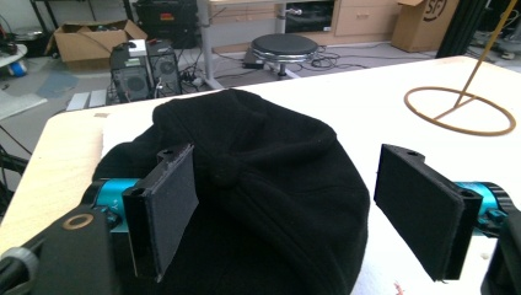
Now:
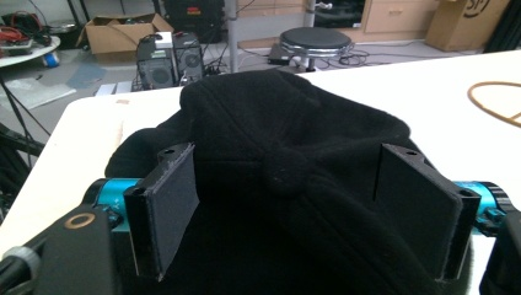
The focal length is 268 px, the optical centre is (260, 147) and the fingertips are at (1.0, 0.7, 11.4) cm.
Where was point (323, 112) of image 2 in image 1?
[270, 123]
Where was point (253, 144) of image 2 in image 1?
[204, 153]
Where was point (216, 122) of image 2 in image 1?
[178, 138]
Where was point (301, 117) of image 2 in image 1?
[247, 129]
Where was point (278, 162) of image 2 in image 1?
[219, 165]
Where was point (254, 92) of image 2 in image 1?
[209, 112]
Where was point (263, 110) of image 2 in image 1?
[218, 126]
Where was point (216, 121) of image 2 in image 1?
[178, 137]
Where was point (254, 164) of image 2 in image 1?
[204, 167]
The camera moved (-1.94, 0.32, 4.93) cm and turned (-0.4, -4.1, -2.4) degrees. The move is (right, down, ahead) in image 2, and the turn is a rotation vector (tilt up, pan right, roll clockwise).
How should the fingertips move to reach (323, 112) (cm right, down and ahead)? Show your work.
Match in image 1: (270, 123)
Lens distortion: small
Corrected for the turn = (270, 123) rotated by (0.4, 4.1, 2.4) degrees = (290, 122)
Shift in x = 290 - 323 = -33 px
Pixels from centre = 290 - 260 = 30 px
Depth = (focal length · move right - pixels from centre · move ahead) / shift = (268 · (-1.94) - 30 · 4.93) / (-33) = (-519.92 - 147.9) / (-33) = -667.82 / (-33) = 20.2 cm
Right of the camera = (x - centre x) · depth / focal length = (323 - 260) · 20.2 / 268 = 4.7 cm
Down from the camera = (y - centre y) · depth / focal length = (112 - 147) · 20.2 / 268 = -2.6 cm
Offset = (right, down, depth) - fingertips = (4.7, -2.6, 20.2) - (1.0, 0.7, 11.4) = (3.7, -3.3, 8.8) cm
Between the fingers? no
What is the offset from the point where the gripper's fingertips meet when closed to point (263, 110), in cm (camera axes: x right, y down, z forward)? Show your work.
Match in image 1: (218, 126)
Lens distortion: small
Corrected for the turn = (218, 126) rotated by (0.4, 4.1, 2.4) degrees = (238, 123)
Shift in x = 238 - 263 = -25 px
Pixels from centre = 238 - 260 = -22 px
Depth = (focal length · move right - pixels from centre · move ahead) / shift = (268 · (-1.94) - (-22) · 4.93) / (-25) = (-519.92 - (-108.46)) / (-25) = -411.46 / (-25) = 16.5 cm
Right of the camera = (x - centre x) · depth / focal length = (263 - 260) · 16.5 / 268 = 0.2 cm
Down from the camera = (y - centre y) · depth / focal length = (110 - 147) · 16.5 / 268 = -2.3 cm
Offset = (right, down, depth) - fingertips = (0.2, -2.3, 16.5) - (1.0, 0.7, 11.4) = (-0.8, -3.0, 5.1) cm
Between the fingers? no
